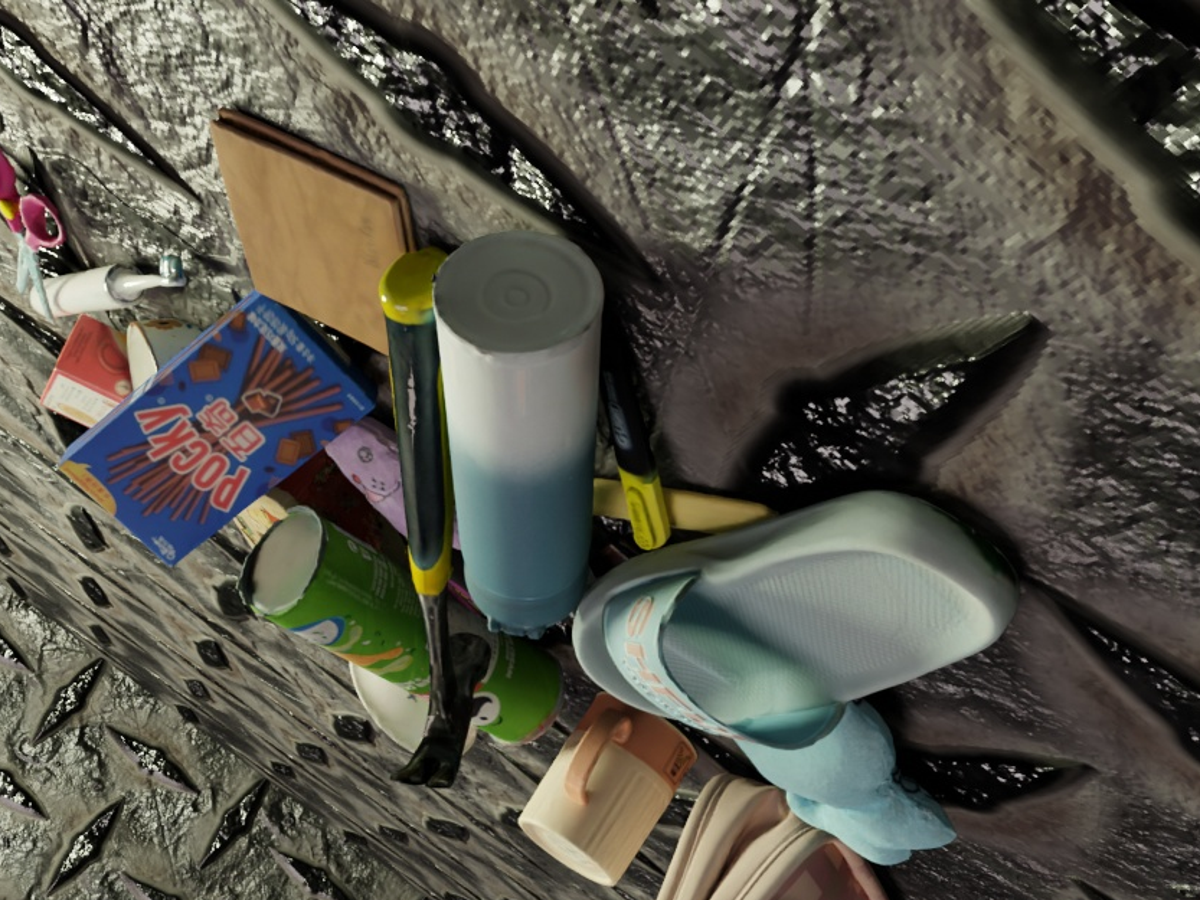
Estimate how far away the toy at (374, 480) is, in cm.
76.3
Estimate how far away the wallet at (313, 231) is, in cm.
59.9
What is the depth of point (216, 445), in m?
0.698
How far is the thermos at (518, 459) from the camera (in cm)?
57.4
